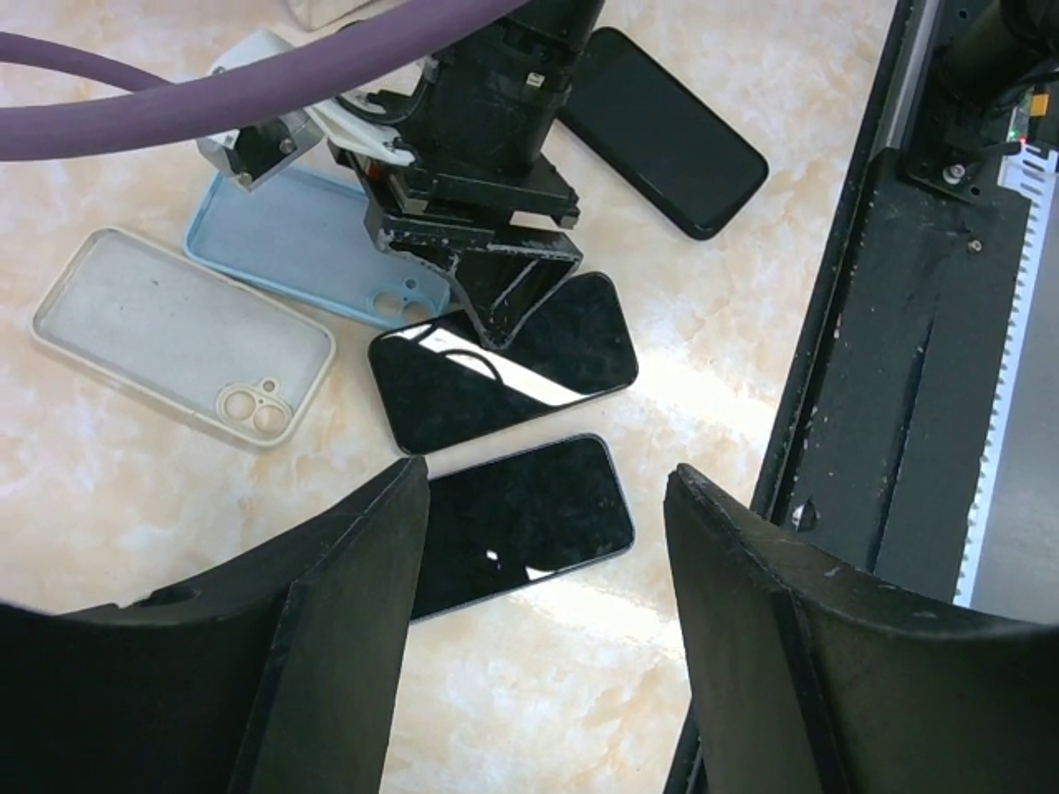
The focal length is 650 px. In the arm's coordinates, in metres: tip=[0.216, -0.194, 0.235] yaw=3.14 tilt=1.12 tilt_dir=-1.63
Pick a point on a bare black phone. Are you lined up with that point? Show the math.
Bare black phone: at (674, 149)
Where the gripper would land, going straight down: (500, 526)
Error right in the image ≈ 0.110 m
Error up in the image ≈ 0.239 m
Image right, in the arm's axes = (cos(yaw), sin(yaw)) = (cos(3.14), sin(3.14)) = (-1.000, 0.002)
Image up, in the arm's axes = (-sin(yaw), cos(yaw)) = (-0.002, -1.000)
Move = error right × image right + error up × image up = 0.110 × (-1.000, 0.002) + 0.239 × (-0.002, -1.000) = (-0.110, -0.239) m
New position = tip + move = (0.216, -0.194) + (-0.110, -0.239) = (0.106, -0.433) m
Distance to move = √((-0.110)² + (-0.239)²) = 0.263 m
Lined up (within 0.02 m)? 0.263 ≥ 0.02, so no
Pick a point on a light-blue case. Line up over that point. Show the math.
Light-blue case: at (288, 239)
Where the gripper would land, going straight down: (500, 526)
Error right in the image ≈ -0.125 m
Error up in the image ≈ 0.163 m
Image right, in the arm's axes = (cos(yaw), sin(yaw)) = (cos(3.14), sin(3.14)) = (-1.000, 0.002)
Image up, in the arm's axes = (-sin(yaw), cos(yaw)) = (-0.002, -1.000)
Move = error right × image right + error up × image up = -0.125 × (-1.000, 0.002) + 0.163 × (-0.002, -1.000) = (0.125, -0.163) m
New position = tip + move = (0.216, -0.194) + (0.125, -0.163) = (0.341, -0.357) m
Distance to move = √(0.125² + (-0.163)²) = 0.205 m
Already lined up (within 0.02 m)? 0.205 ≥ 0.02, so no
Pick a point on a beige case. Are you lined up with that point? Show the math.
Beige case: at (134, 313)
Where the gripper would land, going straight down: (500, 526)
Error right in the image ≈ -0.205 m
Error up in the image ≈ 0.114 m
Image right, in the arm's axes = (cos(yaw), sin(yaw)) = (cos(3.14), sin(3.14)) = (-1.000, 0.002)
Image up, in the arm's axes = (-sin(yaw), cos(yaw)) = (-0.002, -1.000)
Move = error right × image right + error up × image up = -0.205 × (-1.000, 0.002) + 0.114 × (-0.002, -1.000) = (0.205, -0.114) m
New position = tip + move = (0.216, -0.194) + (0.205, -0.114) = (0.421, -0.308) m
Distance to move = √(0.205² + (-0.114)²) = 0.235 m
Lined up (within 0.02 m)? 0.235 ≥ 0.02, so no
